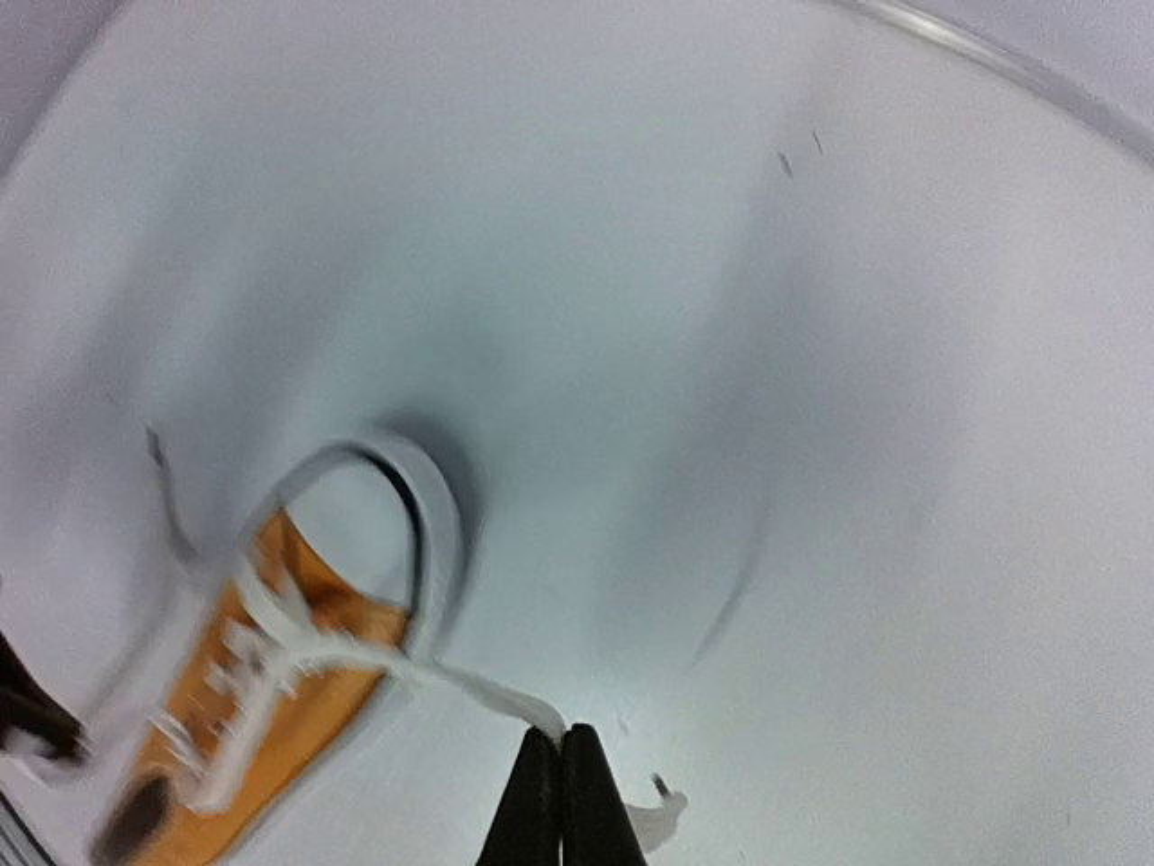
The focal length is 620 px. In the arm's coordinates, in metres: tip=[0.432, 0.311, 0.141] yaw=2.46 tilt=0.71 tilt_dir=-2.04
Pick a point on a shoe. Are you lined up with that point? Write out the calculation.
Shoe: pixel (219, 713)
Where the gripper would land if lowered straight down: (637, 649)
Offset right in the picture ≈ -0.162 m
Offset up in the picture ≈ -0.032 m
Picture right, in the arm's axes = (cos(yaw), sin(yaw)) = (cos(2.46), sin(2.46)) = (-0.777, 0.630)
Picture up, in the arm's axes = (-sin(yaw), cos(yaw)) = (-0.630, -0.777)
Move = offset right × picture right + offset up × picture up = -0.162 × (-0.777, 0.630) + (-0.032) × (-0.630, -0.777) = (0.146, -0.077) m
Target = tip + move = (0.432, 0.311) + (0.146, -0.077) = (0.578, 0.234) m
Distance to move = √(0.146² + (-0.077)²) = 0.165 m
Lined up (within 0.02 m)? 0.165 ≥ 0.02, so no
